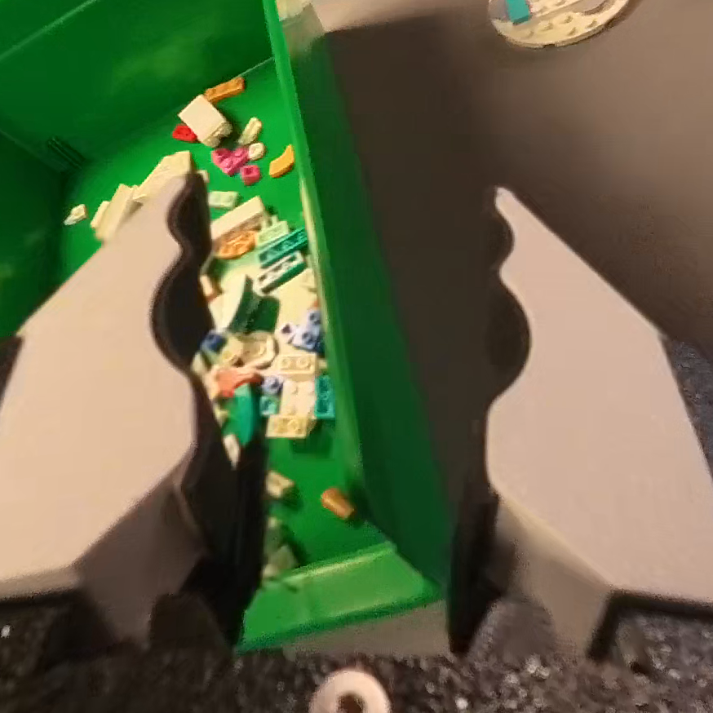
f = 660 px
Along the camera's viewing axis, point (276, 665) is 5.7 centimetres out.
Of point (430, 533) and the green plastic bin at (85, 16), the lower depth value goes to point (430, 533).
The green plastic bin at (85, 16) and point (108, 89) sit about 4.4 centimetres from each other.
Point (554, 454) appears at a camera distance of 7.8 centimetres.
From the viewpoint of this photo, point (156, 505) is 7.2 centimetres away.
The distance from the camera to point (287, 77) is 17.9 centimetres.
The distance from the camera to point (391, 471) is 16.0 centimetres.
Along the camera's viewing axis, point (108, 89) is 34.0 centimetres out.
